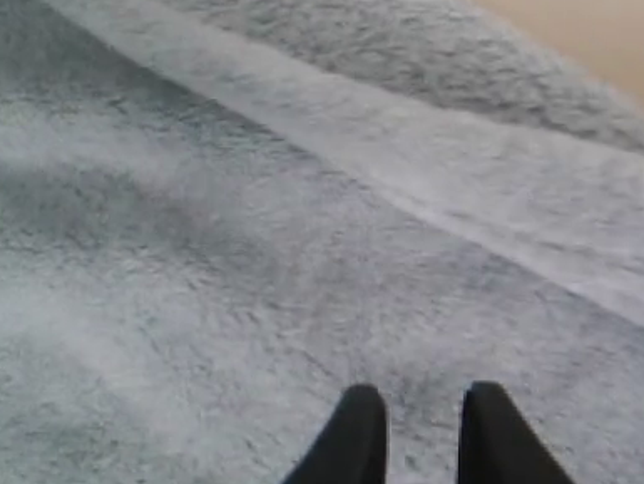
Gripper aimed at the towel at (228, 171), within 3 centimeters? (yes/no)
no
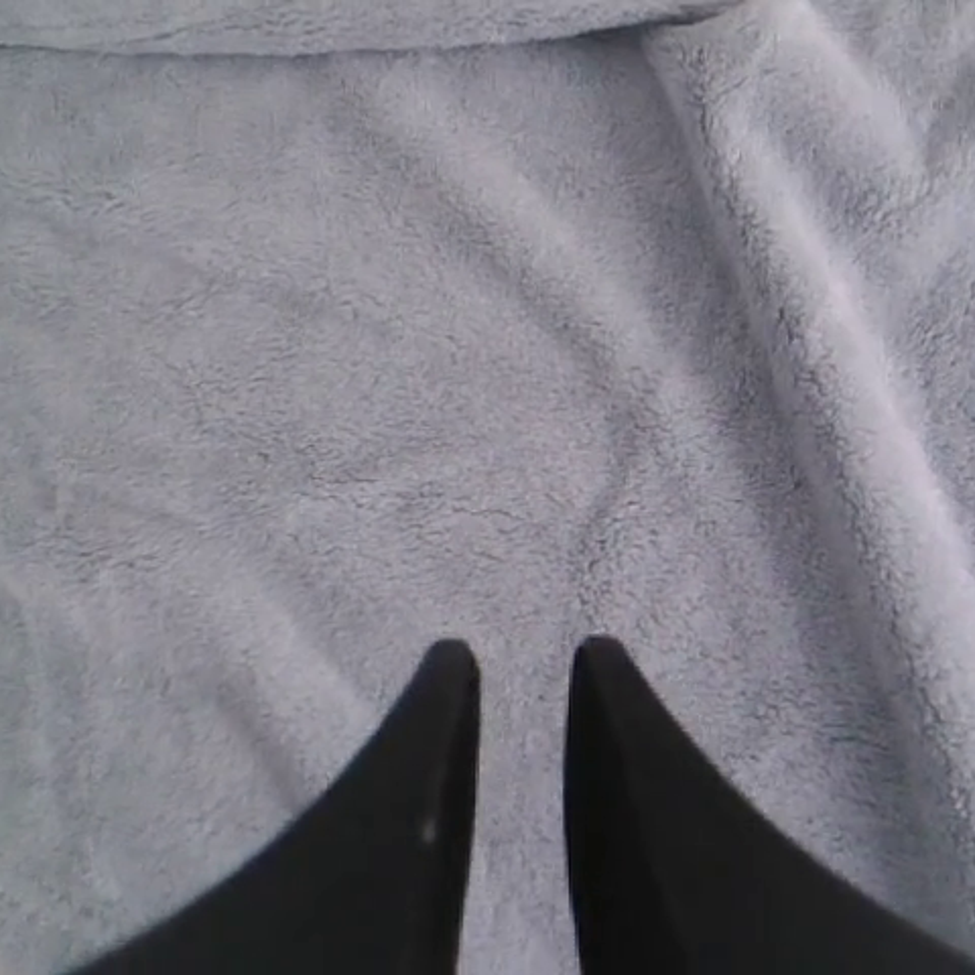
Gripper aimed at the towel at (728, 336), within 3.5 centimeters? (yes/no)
no
